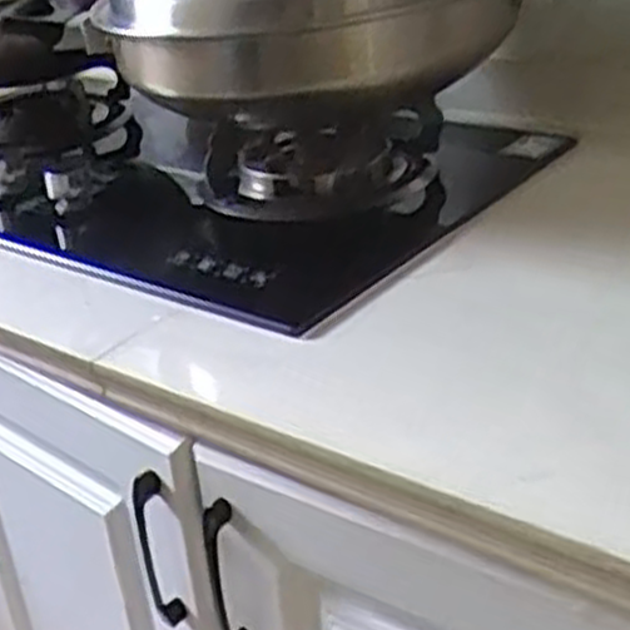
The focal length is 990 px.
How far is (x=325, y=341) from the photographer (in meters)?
0.624

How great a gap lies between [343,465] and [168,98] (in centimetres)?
34.2

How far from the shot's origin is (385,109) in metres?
0.820

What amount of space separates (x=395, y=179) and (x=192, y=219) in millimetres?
397

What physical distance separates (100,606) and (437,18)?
534 mm

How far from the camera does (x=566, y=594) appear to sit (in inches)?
18.83

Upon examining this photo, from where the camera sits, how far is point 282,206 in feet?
2.702

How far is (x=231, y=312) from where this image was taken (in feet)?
2.187

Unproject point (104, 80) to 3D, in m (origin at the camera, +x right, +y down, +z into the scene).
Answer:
(-0.239, -0.266, 1.113)

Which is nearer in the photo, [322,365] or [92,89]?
[322,365]

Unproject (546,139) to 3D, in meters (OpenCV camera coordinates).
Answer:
(0.203, -0.154, 0.886)

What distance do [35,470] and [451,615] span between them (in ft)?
1.230

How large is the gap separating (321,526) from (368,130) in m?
0.389

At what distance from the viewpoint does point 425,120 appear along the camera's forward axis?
86.4 cm

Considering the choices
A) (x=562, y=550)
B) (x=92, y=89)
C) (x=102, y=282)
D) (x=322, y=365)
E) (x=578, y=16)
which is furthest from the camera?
(x=92, y=89)

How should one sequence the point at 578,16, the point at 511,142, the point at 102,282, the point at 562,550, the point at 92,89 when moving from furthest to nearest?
the point at 92,89, the point at 511,142, the point at 578,16, the point at 102,282, the point at 562,550

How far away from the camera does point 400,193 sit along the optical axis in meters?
0.817

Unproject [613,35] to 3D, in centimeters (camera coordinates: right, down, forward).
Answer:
(24.4, -23.0, 83.0)

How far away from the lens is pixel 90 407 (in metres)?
0.670

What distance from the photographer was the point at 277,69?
76.3 cm

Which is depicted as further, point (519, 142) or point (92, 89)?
point (92, 89)

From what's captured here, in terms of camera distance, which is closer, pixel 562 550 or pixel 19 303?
pixel 562 550

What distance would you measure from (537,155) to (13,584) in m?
0.616
